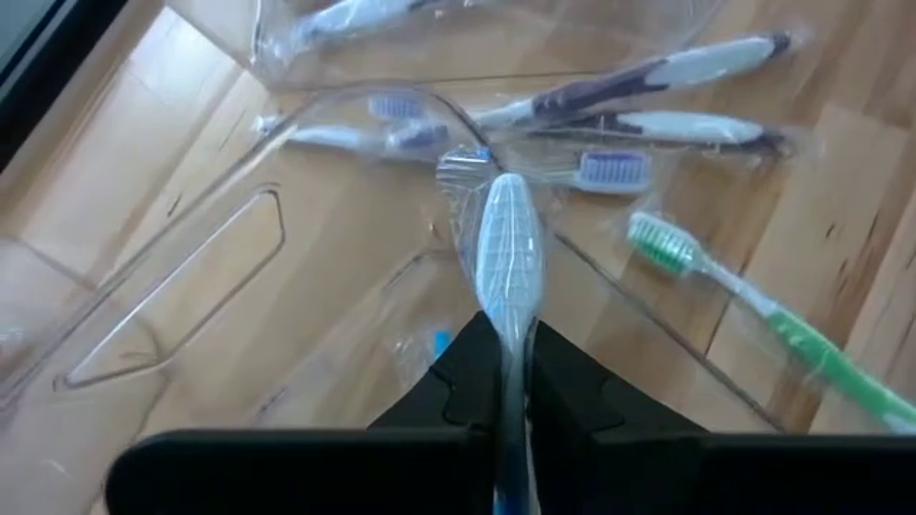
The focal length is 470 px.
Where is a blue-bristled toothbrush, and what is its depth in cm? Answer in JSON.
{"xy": [694, 66], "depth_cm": 20.0}
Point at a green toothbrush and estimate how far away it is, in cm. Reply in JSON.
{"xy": [663, 242], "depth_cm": 18.8}
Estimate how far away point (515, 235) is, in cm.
10.8
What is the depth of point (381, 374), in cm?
20.1
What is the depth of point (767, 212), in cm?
19.7
